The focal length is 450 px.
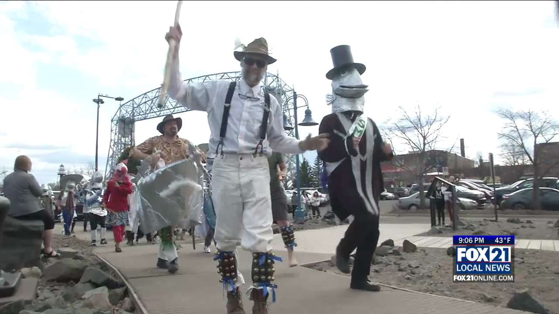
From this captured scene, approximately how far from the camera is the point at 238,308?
322cm

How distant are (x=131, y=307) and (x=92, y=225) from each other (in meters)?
6.85

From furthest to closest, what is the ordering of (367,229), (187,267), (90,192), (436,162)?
(436,162)
(90,192)
(187,267)
(367,229)

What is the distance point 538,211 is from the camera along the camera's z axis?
16.2 metres

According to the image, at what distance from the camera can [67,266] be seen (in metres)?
5.32

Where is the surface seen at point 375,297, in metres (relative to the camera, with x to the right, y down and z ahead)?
(0.78, 1.13, 3.66)

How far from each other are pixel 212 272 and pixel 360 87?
264 cm

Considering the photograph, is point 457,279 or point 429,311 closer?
point 429,311

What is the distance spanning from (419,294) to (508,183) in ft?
154

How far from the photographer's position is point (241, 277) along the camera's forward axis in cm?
333

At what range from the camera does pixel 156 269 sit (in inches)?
216

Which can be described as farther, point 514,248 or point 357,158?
point 514,248

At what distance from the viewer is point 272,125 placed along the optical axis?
3.55 metres

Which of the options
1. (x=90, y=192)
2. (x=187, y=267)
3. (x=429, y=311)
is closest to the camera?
(x=429, y=311)

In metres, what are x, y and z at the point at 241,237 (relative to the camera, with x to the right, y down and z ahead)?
(-0.27, 0.58, 3.25)

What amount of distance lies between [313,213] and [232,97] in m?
17.7

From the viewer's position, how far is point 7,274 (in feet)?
13.8

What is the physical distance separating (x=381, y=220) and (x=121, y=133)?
118 feet

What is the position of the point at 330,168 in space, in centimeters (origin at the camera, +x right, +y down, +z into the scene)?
(46, 10, 410)

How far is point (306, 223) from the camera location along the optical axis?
1416 centimetres

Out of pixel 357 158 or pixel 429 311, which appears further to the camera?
pixel 357 158

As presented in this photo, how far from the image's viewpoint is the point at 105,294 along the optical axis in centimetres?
396

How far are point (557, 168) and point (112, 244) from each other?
1719cm
